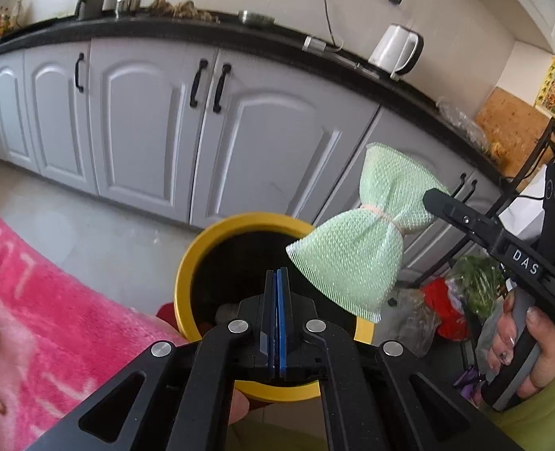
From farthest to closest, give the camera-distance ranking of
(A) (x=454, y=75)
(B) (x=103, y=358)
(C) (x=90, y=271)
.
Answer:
(A) (x=454, y=75) → (C) (x=90, y=271) → (B) (x=103, y=358)

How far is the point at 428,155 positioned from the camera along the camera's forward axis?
1.808 ft

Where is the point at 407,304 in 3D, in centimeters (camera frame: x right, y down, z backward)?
(52.4, 32.2, -85.2)

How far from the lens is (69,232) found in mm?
705

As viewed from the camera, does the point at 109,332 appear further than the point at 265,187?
No

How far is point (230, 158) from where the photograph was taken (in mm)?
626

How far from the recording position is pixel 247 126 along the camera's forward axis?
55.5 cm

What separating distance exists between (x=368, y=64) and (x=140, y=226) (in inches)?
42.69

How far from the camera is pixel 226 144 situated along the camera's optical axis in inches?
23.48

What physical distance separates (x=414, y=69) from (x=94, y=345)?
1.294 meters

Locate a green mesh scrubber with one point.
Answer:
(361, 242)

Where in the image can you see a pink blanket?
[56, 306]

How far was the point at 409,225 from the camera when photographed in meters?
0.165

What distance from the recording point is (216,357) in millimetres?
64

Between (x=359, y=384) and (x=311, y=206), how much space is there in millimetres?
681

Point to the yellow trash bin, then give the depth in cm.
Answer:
[188,270], 27.6 cm

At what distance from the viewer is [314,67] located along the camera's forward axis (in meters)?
0.426

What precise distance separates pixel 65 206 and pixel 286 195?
3.092 feet

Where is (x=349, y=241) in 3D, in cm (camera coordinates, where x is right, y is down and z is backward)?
(5.1, 1.1, -16.6)

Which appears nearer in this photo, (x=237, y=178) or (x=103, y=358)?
(x=103, y=358)
